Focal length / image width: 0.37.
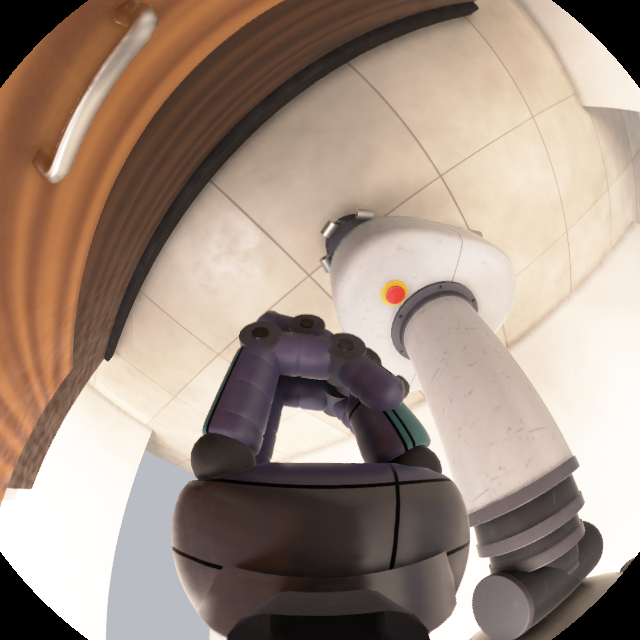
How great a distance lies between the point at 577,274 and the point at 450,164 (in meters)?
0.87

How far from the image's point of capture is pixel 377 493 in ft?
0.09

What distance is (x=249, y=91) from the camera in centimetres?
26.9

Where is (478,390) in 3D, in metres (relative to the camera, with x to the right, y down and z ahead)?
(0.179, 0.080, 0.220)

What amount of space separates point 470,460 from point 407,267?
288mm

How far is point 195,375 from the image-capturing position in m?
0.88

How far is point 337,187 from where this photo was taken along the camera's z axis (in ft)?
1.67

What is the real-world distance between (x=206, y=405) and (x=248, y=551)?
1182mm

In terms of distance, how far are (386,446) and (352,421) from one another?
13 mm

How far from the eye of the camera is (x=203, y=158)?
39.3cm

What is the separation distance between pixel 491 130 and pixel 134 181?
0.82m

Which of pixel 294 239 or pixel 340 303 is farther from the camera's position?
pixel 294 239

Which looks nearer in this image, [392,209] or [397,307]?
[397,307]

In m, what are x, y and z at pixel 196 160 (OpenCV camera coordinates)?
(-0.259, -0.335, 0.374)

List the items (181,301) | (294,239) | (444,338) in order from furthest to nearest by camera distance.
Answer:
1. (181,301)
2. (294,239)
3. (444,338)

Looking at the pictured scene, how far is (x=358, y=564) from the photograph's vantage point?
0.02 meters

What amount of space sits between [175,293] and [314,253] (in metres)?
0.46

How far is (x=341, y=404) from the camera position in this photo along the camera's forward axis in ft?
0.21

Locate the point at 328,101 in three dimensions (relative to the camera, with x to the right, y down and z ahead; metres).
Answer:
(0.019, -0.498, 0.381)

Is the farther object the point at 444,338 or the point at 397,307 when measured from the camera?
the point at 397,307

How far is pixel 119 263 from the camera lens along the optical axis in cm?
40.6

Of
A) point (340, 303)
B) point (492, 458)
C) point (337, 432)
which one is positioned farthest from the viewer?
point (337, 432)

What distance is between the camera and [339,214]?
0.55 meters
